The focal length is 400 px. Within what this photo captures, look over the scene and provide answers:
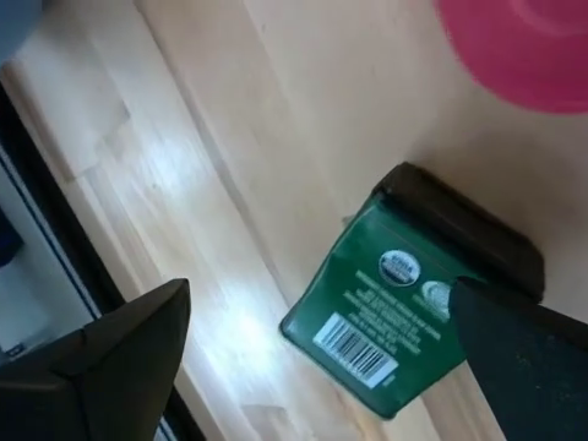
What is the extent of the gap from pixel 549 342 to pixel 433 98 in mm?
86

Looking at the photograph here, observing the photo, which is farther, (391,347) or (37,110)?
(37,110)

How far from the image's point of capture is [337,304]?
144 millimetres

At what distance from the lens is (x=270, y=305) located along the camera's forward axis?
0.21 m

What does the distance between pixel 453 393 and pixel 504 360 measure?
102mm

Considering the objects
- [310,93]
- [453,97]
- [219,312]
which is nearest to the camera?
[453,97]

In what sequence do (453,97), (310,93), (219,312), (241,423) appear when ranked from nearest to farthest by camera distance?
(453,97) < (310,93) < (219,312) < (241,423)

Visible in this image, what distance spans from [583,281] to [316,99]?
0.11 metres

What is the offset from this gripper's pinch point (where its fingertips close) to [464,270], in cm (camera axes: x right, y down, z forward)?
(4.2, -0.6, 0.7)

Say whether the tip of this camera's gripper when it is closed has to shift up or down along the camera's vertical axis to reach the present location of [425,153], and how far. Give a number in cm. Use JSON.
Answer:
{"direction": "up", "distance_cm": 4.3}

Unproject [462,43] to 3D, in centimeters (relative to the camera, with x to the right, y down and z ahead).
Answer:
(2.8, -3.0, 6.7)

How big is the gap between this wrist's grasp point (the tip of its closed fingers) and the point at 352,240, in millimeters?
29

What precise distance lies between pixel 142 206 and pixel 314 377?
13.6cm

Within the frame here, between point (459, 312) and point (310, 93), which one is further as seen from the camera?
point (310, 93)

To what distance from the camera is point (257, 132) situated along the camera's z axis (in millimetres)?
169

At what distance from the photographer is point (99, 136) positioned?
0.722ft

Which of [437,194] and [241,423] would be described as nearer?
[437,194]

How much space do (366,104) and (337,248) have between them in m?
0.05

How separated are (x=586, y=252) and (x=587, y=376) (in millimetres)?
79

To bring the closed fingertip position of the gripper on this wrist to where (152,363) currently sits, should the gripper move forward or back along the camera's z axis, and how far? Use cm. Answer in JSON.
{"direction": "back", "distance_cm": 2.7}

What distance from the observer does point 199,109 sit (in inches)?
7.06

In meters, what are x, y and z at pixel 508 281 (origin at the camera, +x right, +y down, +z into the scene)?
(0.061, 0.017, 0.113)

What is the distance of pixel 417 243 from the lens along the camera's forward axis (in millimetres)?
121

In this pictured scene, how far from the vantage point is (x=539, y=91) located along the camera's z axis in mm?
63

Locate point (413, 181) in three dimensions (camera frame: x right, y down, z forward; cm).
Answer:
(3.9, -1.2, 13.0)

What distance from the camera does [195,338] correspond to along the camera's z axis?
0.25 metres

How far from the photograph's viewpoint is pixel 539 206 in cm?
12.9
